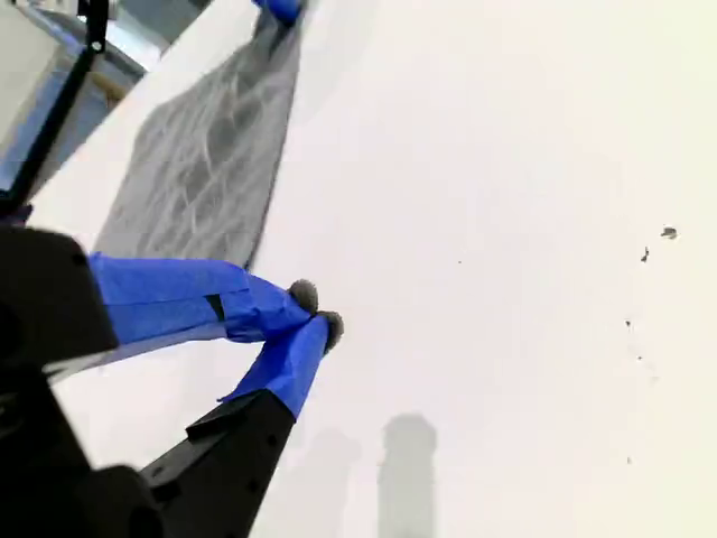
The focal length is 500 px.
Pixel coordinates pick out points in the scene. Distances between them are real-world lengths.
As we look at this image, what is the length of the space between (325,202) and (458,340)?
11.3 cm

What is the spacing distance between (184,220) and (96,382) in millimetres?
130

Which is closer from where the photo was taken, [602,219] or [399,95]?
[602,219]

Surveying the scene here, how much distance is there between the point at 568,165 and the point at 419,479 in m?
0.114

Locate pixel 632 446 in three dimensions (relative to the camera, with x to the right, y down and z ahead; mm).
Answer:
(67, 45, 127)

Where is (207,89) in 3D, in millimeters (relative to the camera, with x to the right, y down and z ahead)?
(-131, -151, 428)

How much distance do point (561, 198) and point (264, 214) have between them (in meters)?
0.176

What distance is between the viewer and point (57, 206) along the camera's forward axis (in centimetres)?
64.8

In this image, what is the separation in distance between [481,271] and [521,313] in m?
0.022

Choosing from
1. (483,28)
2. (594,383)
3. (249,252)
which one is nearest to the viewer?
(594,383)

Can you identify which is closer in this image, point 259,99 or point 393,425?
point 393,425

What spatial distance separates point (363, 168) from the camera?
245mm

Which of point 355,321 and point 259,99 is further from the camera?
point 259,99

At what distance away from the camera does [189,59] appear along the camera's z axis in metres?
0.496

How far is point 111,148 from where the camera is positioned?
1.888 ft

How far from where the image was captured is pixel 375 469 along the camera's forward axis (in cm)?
17.8

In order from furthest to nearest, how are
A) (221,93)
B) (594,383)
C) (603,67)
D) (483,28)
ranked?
1. (221,93)
2. (483,28)
3. (603,67)
4. (594,383)

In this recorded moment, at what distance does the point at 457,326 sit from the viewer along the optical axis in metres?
0.175

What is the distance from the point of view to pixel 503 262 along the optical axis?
0.562ft

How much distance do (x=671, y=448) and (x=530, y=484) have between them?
0.038 m

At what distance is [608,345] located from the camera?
0.139 meters

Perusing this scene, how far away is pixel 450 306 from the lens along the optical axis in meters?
0.180

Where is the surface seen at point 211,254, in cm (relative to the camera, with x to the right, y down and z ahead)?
(-9.4, -0.8, 31.5)
